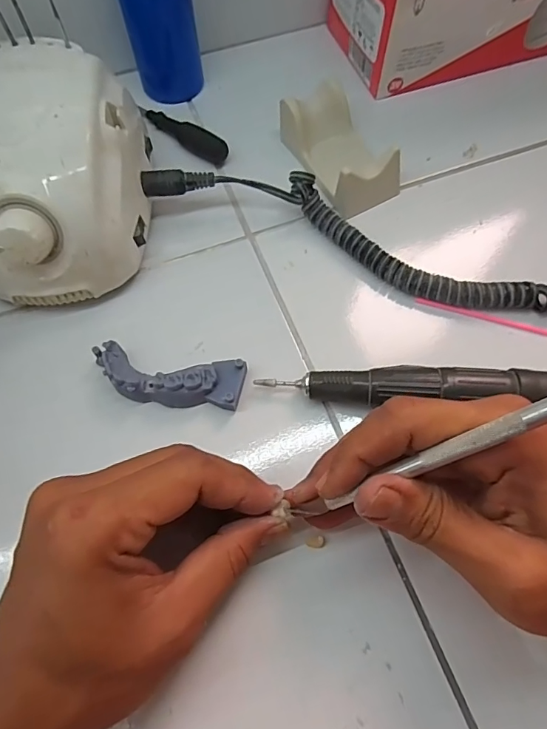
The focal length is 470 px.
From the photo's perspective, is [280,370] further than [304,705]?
Yes

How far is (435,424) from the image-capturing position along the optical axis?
7.05 inches

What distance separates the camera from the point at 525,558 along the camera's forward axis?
166 millimetres

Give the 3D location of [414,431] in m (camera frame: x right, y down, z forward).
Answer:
(0.054, 0.026, 0.180)

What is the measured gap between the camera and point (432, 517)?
0.182 metres

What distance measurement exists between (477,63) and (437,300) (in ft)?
0.705

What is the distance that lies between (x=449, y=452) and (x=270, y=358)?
0.439ft

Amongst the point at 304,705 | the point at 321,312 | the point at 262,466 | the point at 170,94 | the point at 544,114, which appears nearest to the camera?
the point at 304,705

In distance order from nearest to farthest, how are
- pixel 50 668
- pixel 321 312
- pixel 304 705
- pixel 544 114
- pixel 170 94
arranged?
1. pixel 50 668
2. pixel 304 705
3. pixel 321 312
4. pixel 170 94
5. pixel 544 114

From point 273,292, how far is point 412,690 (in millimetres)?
226

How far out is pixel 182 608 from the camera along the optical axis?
18.7 cm

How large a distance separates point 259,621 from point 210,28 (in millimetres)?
453

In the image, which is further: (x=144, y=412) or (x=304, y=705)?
(x=144, y=412)

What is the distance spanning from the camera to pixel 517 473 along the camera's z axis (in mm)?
177

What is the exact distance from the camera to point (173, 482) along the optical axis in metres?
0.184

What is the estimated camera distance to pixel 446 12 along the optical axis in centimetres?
31.9

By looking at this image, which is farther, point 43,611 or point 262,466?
point 262,466

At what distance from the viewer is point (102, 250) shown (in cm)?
27.3

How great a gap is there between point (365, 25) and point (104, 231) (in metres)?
0.246

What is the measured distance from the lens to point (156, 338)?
0.955ft

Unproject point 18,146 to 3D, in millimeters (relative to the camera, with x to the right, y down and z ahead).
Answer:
(-135, -116, 248)

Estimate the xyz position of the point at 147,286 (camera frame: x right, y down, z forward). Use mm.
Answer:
(-83, -51, 308)

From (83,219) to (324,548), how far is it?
220mm
